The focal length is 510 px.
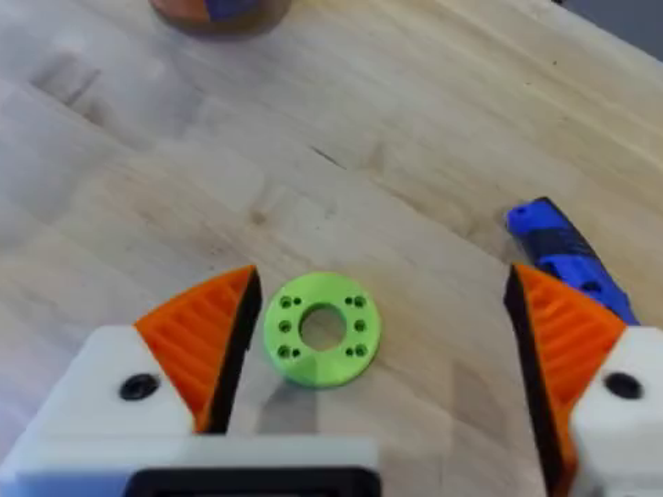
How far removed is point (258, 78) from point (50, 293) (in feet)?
0.840

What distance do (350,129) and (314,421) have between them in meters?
0.259

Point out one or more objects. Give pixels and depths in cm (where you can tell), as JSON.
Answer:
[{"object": "blue screwdriver", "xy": [565, 262], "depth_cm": 40.1}, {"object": "green ring", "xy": [321, 329]}]

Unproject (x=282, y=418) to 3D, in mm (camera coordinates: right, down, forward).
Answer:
(-36, 128, 385)

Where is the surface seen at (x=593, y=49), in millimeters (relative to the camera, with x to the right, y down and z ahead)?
(283, -216, 521)

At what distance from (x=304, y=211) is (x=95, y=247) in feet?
0.550

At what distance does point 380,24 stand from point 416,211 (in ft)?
0.693

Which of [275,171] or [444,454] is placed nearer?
[444,454]

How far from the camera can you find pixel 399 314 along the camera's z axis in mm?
415

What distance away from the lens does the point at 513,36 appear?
0.520 metres

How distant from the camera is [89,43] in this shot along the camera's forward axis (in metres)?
0.485

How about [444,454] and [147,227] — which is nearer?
[444,454]

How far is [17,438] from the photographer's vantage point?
14.70 inches

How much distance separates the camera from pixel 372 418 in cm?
38.7

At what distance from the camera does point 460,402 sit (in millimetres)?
394

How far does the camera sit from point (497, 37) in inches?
20.40

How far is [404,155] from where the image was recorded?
464mm

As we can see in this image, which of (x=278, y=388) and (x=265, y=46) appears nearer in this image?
(x=278, y=388)
